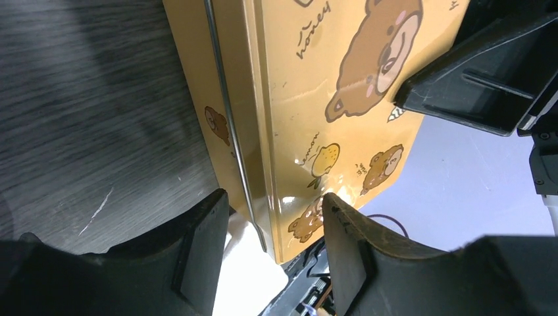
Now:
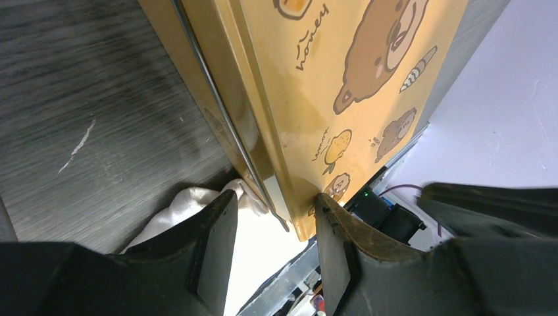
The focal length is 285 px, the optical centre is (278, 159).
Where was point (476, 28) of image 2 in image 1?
hidden
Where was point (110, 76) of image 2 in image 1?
[129, 151]
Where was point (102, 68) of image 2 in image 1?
[124, 146]
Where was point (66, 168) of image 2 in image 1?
[85, 230]
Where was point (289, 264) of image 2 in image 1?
[270, 306]
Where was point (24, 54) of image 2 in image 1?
[72, 144]
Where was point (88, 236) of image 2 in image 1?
hidden
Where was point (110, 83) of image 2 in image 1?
[128, 157]
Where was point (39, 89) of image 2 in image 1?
[77, 168]
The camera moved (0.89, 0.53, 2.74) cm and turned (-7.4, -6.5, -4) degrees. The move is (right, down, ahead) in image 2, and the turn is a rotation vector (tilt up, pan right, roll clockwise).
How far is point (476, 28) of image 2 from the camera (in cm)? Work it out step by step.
In image 1: hidden, so can't triangulate
Estimated depth ~ 44.5 cm
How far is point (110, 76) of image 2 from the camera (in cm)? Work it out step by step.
In image 1: (129, 151)
Lens distortion: small
With the camera's turn undone = (129, 151) rotated by (7.4, 6.5, 4) degrees = (168, 106)
Parallax in x = 168 - 110 = 58 px
Pixels from centre = 168 - 278 = -110 px
Depth = (focal length * move right - pixels from centre * move ahead) / parallax = (285 * 0.89 - (-110) * 2.74) / 58 = (253.65 - (-301.4)) / 58 = 555.05 / 58 = 9.6 cm
